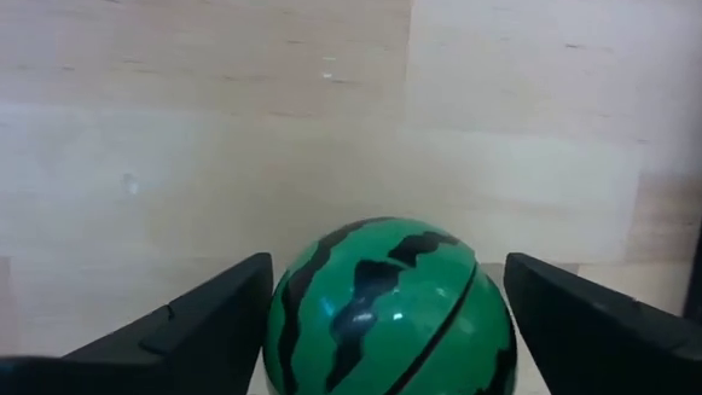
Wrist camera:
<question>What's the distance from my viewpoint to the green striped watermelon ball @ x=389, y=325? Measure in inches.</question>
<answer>2.9 inches or so.</answer>
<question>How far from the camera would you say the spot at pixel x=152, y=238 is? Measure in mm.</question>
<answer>It's roughly 118 millimetres from the lens.</answer>
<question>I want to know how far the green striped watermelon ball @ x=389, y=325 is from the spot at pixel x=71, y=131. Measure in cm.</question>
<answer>The distance is about 10.2 centimetres.</answer>
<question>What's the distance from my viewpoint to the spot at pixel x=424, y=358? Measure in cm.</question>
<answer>Looks like 7.4 centimetres.</answer>
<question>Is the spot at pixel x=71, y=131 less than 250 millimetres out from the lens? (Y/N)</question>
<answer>Y</answer>
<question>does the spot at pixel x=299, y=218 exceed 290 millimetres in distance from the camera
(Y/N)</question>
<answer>N</answer>
